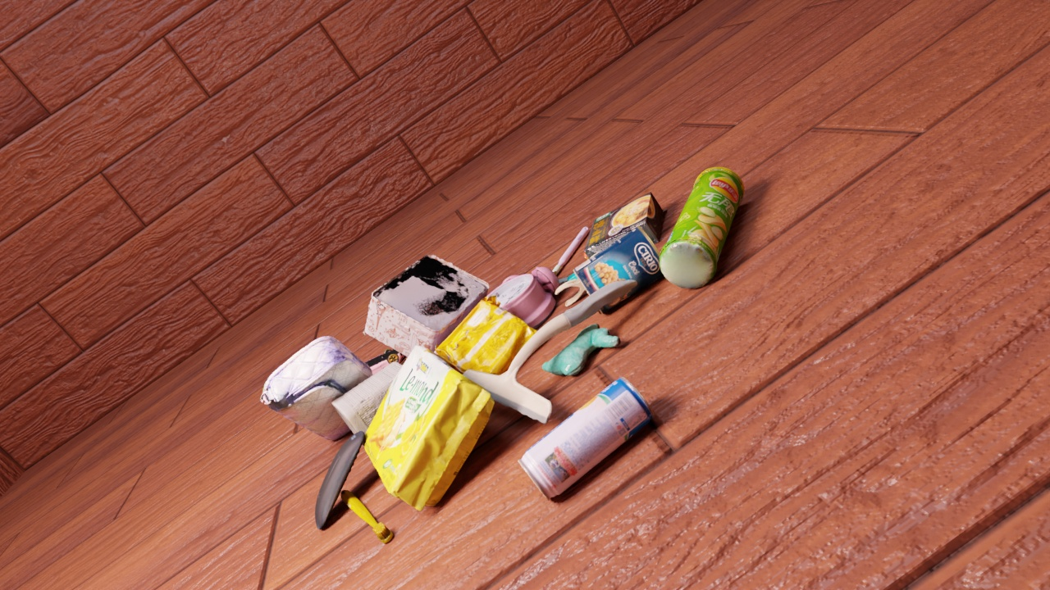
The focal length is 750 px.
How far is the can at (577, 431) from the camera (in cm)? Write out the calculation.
Edge pixels: (532, 482), (640, 394)
Physical size parallel to the image plane ~ 13.7 cm
Size in the image = sqrt((640 - 532)**2 + (482 - 394)**2) = 139 px
Depth = focal length * physical size / size in the image = 750 * 13.7 / 139 = 73.9 cm
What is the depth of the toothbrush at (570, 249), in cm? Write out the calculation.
Edge pixels: (588, 227), (554, 273)
Physical size parallel to the image plane ~ 10.1 cm
Size in the image = sqrt((588 - 554)**2 + (273 - 227)**2) = 57 px
Depth = focal length * physical size / size in the image = 750 * 10.1 / 57 = 132.9 cm
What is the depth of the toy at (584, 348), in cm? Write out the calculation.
Edge pixels: (549, 372), (608, 330)
Physical size parallel to the image plane ~ 9.1 cm
Size in the image = sqrt((608 - 549)**2 + (372 - 330)**2) = 72 px
Depth = focal length * physical size / size in the image = 750 * 9.1 / 72 = 94.8 cm
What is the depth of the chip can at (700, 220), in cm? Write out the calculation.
Edge pixels: (722, 167), (679, 286)
Physical size parallel to the image plane ~ 16.9 cm
Size in the image = sqrt((722 - 679)**2 + (286 - 167)**2) = 127 px
Depth = focal length * physical size / size in the image = 750 * 16.9 / 127 = 99.8 cm
